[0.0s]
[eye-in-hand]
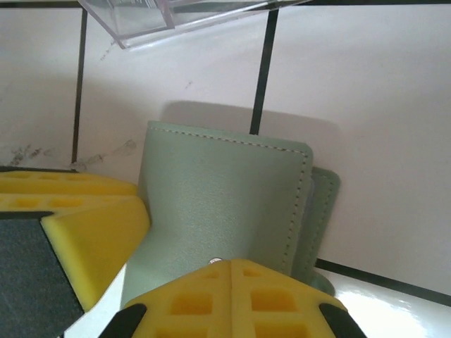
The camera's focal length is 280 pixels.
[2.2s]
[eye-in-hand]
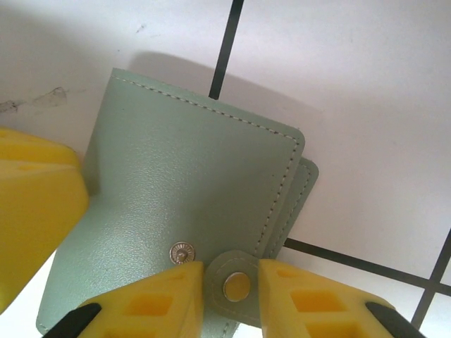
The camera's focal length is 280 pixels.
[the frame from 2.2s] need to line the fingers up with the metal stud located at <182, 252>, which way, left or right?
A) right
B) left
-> B
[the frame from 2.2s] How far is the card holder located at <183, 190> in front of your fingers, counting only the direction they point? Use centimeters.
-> 1.1 cm.
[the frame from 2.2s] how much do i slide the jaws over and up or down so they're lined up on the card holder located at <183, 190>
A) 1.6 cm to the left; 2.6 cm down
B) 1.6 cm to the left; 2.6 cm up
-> B
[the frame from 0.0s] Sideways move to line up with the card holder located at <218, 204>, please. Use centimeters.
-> 0.5 cm to the left.
